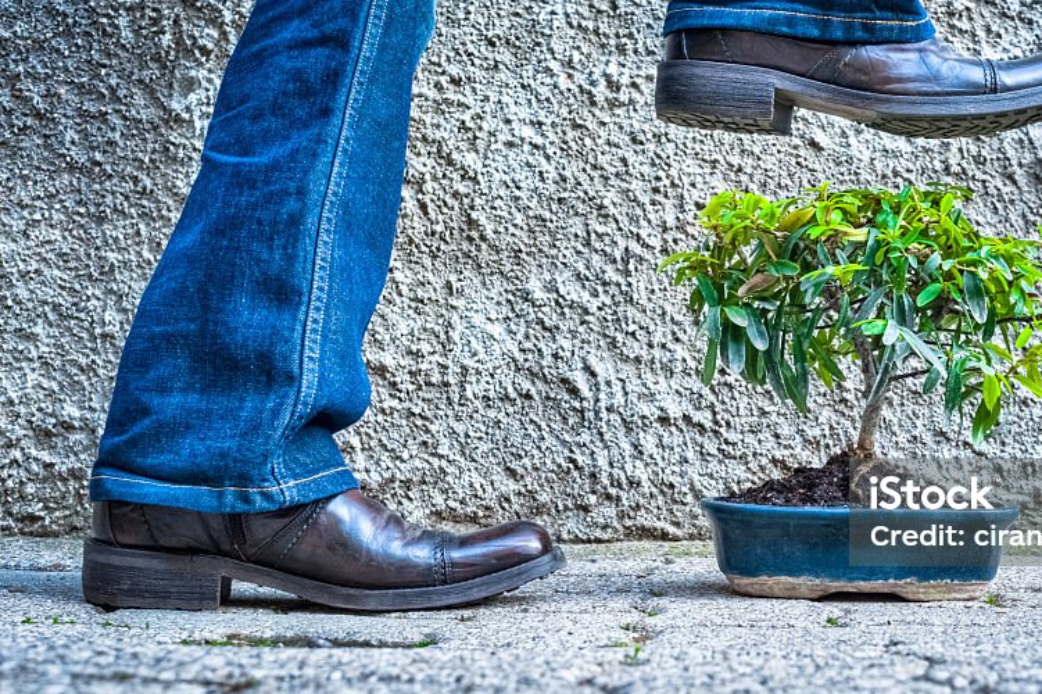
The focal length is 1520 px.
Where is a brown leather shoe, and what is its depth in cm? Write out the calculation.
Position in the image: (301, 557)
Edge pixels: (83, 553), (561, 562)
Apparent size = √((561 − 83)² + (562 − 553)²) = 478 px
Actual size ≈ 29.2 cm
Depth = focal length × actual size / apparent size = 1520 × 29.2 / 478 = 92.9 cm
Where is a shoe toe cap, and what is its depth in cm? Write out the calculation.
Position in the image: (496, 548)
Edge pixels: (448, 562), (551, 536)
Apparent size = √((551 − 448)² + (562 − 536)²) = 106 px
Actual size ≈ 6.9 cm
Depth = focal length × actual size / apparent size = 1520 × 6.9 / 106 = 98.9 cm
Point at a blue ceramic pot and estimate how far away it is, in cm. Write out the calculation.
Position in the image: (831, 558)
Edge pixels: (715, 544), (999, 558)
Apparent size = √((999 − 715)² + (558 − 544)²) = 284 px
Actual size ≈ 19.2 cm
Depth = focal length × actual size / apparent size = 1520 × 19.2 / 284 = 102.8 cm
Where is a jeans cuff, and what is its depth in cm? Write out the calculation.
Position in the image: (799, 24)
Edge pixels: (668, 15), (933, 34)
Apparent size = √((933 − 668)² + (34 − 15)²) = 266 px
Actual size ≈ 17.3 cm
Depth = focal length × actual size / apparent size = 1520 × 17.3 / 266 = 98.9 cm
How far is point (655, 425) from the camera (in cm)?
132.6
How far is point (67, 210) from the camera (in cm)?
129.8
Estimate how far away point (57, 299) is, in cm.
129.0
